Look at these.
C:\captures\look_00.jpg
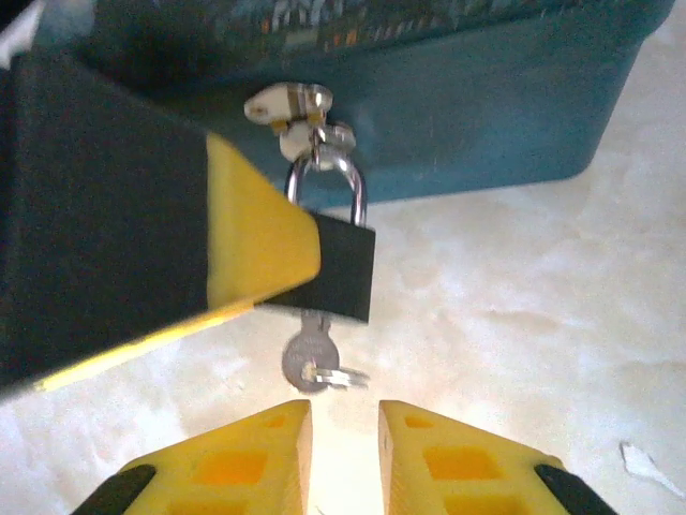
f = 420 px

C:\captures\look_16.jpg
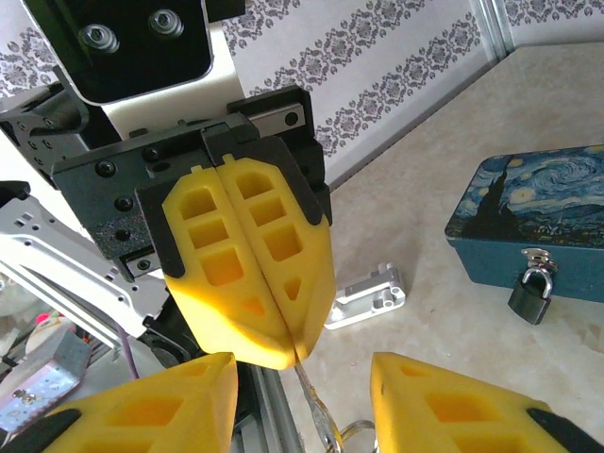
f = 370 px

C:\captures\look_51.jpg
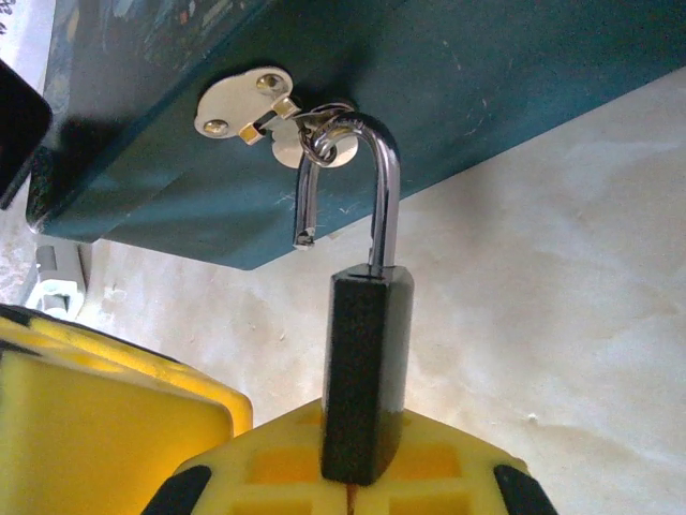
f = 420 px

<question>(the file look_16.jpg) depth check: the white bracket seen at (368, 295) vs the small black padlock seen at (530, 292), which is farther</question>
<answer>white bracket</answer>
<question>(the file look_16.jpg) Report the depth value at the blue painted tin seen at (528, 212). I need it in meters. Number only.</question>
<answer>0.334</answer>
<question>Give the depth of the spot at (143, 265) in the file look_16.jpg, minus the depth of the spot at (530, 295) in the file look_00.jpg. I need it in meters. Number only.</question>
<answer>0.030</answer>
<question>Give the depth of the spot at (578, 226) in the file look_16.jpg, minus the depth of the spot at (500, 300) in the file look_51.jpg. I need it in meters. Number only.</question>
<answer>0.191</answer>
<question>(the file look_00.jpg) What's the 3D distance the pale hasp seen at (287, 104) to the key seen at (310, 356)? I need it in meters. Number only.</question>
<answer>0.065</answer>
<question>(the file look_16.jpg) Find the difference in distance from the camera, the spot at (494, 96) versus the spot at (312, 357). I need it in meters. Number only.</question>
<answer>0.201</answer>
